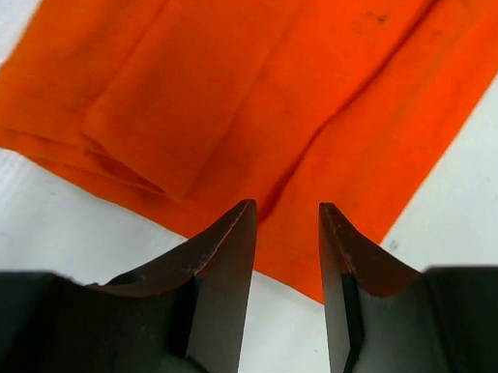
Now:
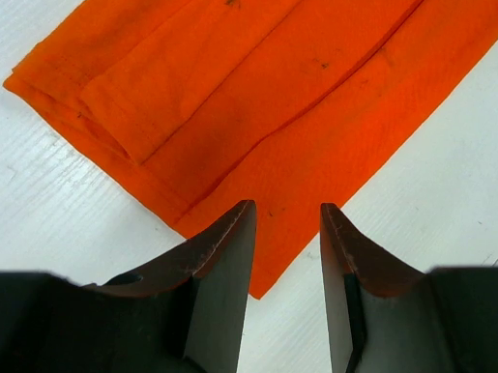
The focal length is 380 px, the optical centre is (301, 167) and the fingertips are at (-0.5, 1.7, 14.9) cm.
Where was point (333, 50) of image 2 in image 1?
out of view
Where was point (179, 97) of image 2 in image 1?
[211, 100]
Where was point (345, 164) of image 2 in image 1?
[418, 139]
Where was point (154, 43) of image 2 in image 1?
[163, 33]
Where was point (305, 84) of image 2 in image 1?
[360, 48]
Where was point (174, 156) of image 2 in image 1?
[221, 175]
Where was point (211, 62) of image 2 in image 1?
[243, 43]
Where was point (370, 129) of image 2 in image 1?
[444, 91]
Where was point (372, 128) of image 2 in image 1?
[446, 88]
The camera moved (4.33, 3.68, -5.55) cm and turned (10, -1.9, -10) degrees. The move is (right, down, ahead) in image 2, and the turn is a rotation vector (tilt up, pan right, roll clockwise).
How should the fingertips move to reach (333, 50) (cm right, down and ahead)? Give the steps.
Same point in image 1: out of view, so can't triangulate
Depth ≈ 26.1 cm
Right of the camera = (x - centre x) × depth / focal length = (333 - 301) × 26.1 / 380 = 2.2 cm
Down from the camera = (y - centre y) × depth / focal length = (50 - 167) × 26.1 / 380 = -8.0 cm
From the fingertips = (right, down, depth) - fingertips = (2.2, -8.0, 26.1) - (-0.5, 1.7, 14.9) = (2.7, -9.7, 11.2) cm
Between the fingers? no
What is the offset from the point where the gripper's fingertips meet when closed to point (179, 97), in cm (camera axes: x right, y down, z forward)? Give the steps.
Same point in image 1: (211, 100)
Lens distortion: small
With the camera's turn undone = (211, 100) rotated by (-10, 1.9, 10) degrees = (233, 154)
Disparity in y = 154 - 97 = 57 px
Pixels from centre = 154 - 167 = -13 px
Depth = (focal length × move down - pixels from centre × move ahead) / disparity = (380 × 3.68 - (-13) × (-5.55)) / 57 = (1398.4 - 72.15) / 57 = 1326.25 / 57 = 23.3 cm
Right of the camera = (x - centre x) × depth / focal length = (179 - 301) × 23.3 / 380 = -7.5 cm
Down from the camera = (y - centre y) × depth / focal length = (97 - 167) × 23.3 / 380 = -4.3 cm
From the fingertips = (right, down, depth) - fingertips = (-7.5, -4.3, 23.3) - (-0.5, 1.7, 14.9) = (-7.0, -6.0, 8.4) cm
Between the fingers? no
